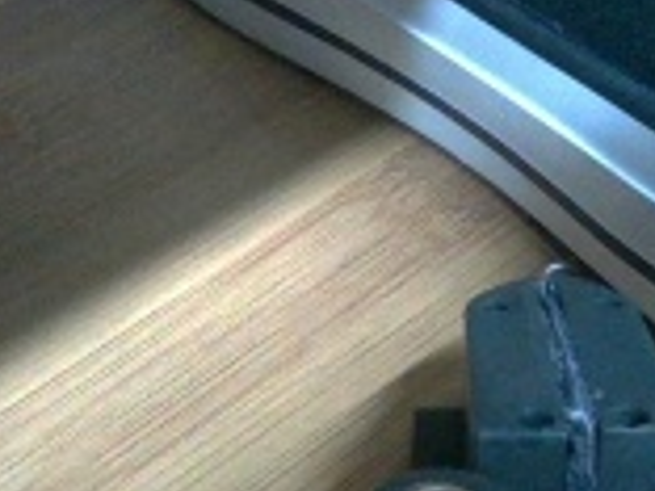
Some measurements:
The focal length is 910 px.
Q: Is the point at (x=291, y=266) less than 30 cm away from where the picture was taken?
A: Yes
